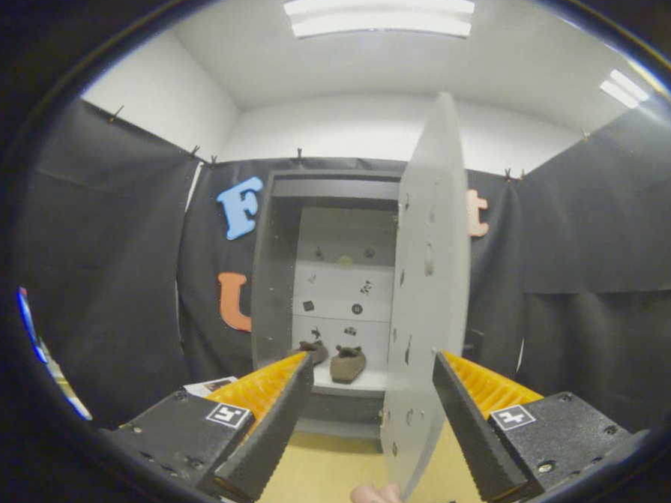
<question>Give me the depth of the spot at pixel [241, 139]. Give it in millimetres.</question>
<answer>1703 mm</answer>
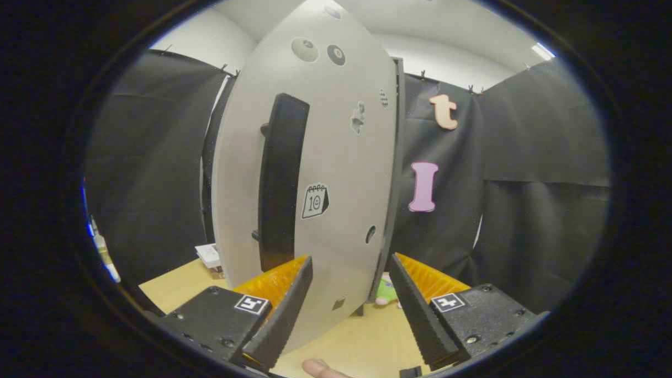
<question>Give me the depth of the spot at pixel [415, 305]. Give it in millimetres.</question>
<answer>81 mm</answer>
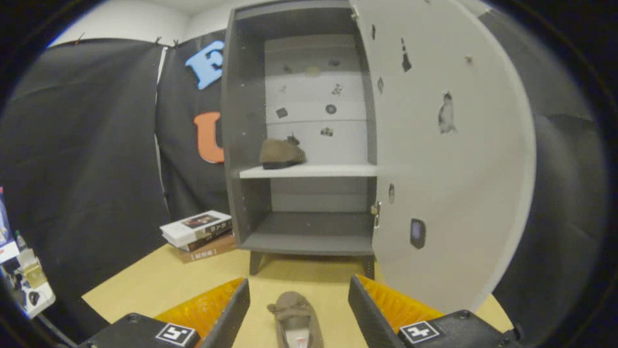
<question>Give me the depth of the grey shoe cabinet at [244, 123]. Give it in millimetres.</question>
<answer>554 mm</answer>
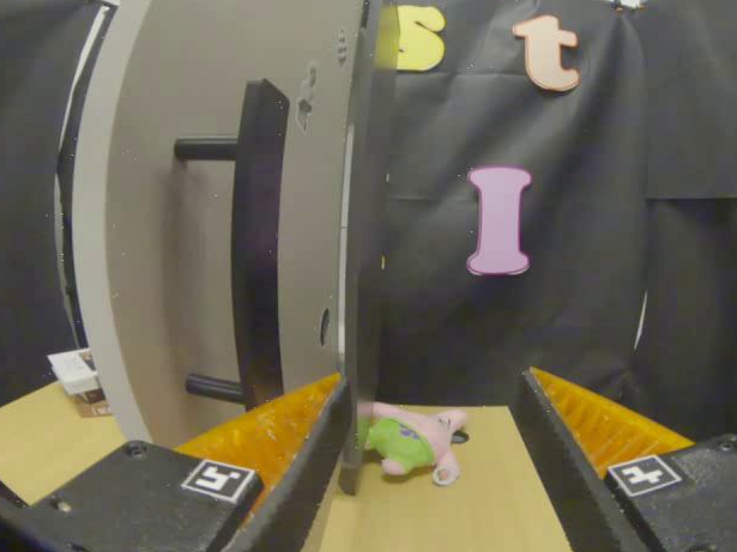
<question>Give me the depth of the spot at pixel [416, 420]. Give it in millimetres.</question>
<answer>702 mm</answer>
